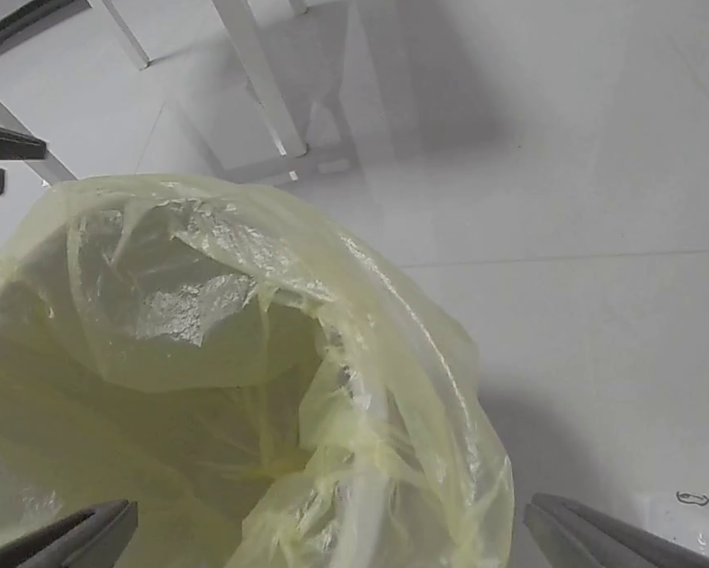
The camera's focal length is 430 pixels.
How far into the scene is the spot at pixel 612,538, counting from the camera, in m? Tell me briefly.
The camera sees the spot at pixel 612,538 at a depth of 0.06 meters.

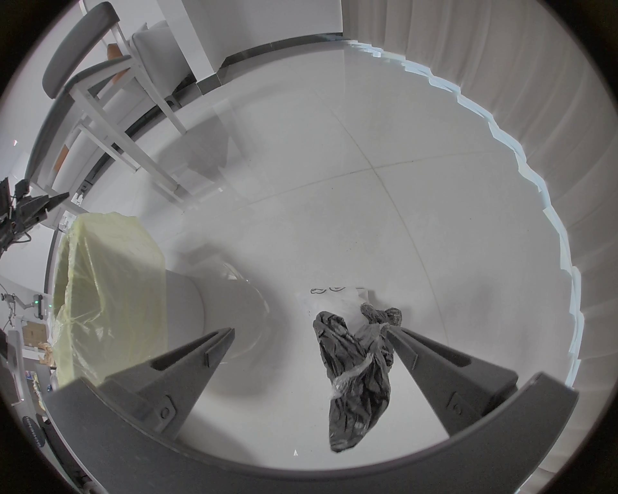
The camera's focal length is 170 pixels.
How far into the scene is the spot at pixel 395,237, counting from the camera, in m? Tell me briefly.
The camera sees the spot at pixel 395,237 at a depth of 0.28 meters.

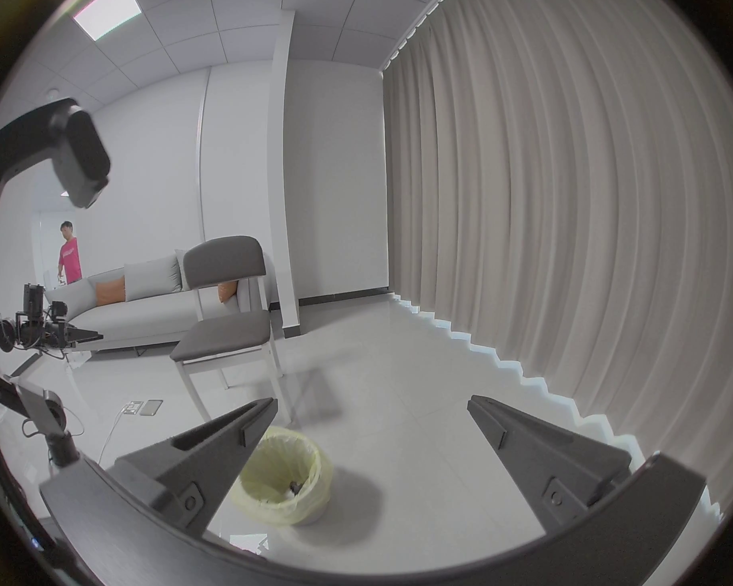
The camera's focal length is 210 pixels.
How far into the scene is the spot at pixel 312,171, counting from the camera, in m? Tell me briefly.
The camera sees the spot at pixel 312,171 at a depth of 1.99 meters.

